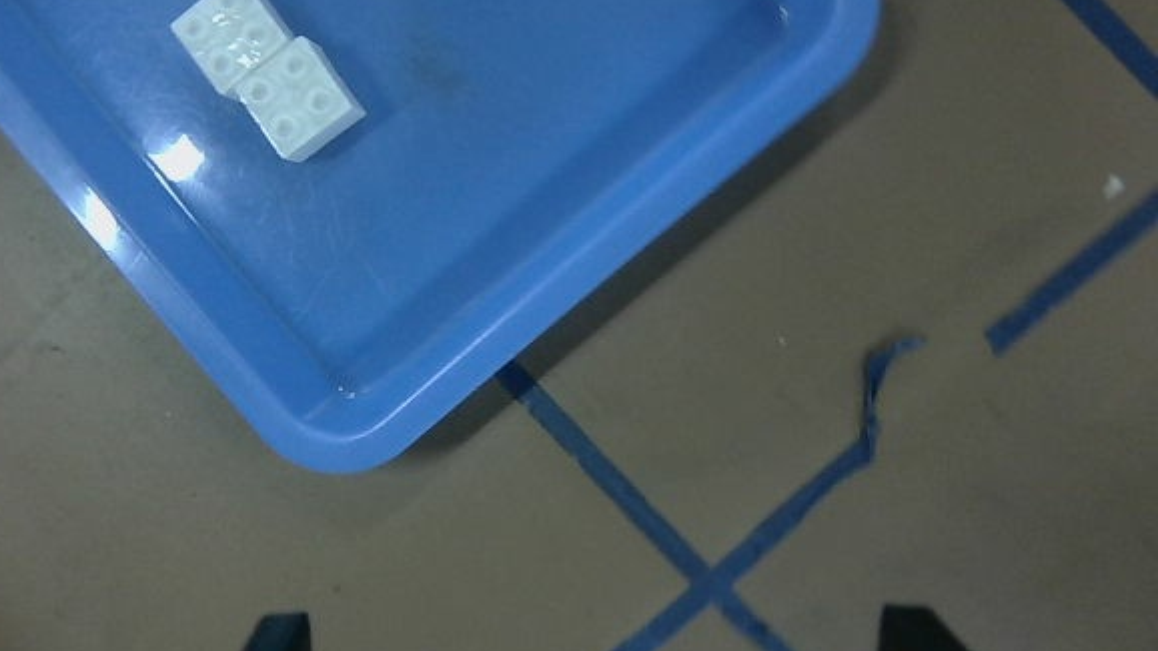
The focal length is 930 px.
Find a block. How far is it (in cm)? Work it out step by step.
Pixel: (297, 95)
Opposite edges: (268, 59), (328, 142)
Span in the image = sqrt((328 - 268)^2 + (142 - 59)^2) = 102 px
True span ≈ 3.6 cm
Distance = focal length * true span / span in the image = 930 * 3.6 / 102 = 32.8 cm
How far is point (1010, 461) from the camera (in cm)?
33.3
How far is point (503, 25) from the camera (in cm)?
34.2
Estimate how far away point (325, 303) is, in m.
0.356
